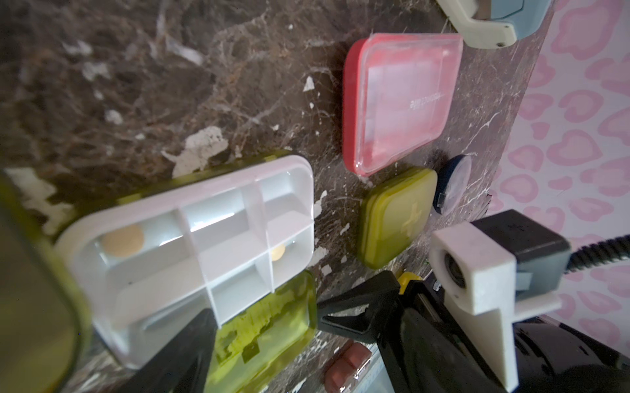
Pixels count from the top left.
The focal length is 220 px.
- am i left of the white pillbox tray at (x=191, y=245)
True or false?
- False.
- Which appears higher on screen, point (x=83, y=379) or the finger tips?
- The finger tips.
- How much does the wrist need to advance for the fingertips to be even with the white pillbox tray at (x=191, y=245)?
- 0.006 m.
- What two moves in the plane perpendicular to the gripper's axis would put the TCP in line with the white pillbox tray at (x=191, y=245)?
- 0.045 m left, 0.033 m up.
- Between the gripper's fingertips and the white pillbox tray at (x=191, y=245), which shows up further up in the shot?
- The white pillbox tray at (x=191, y=245).
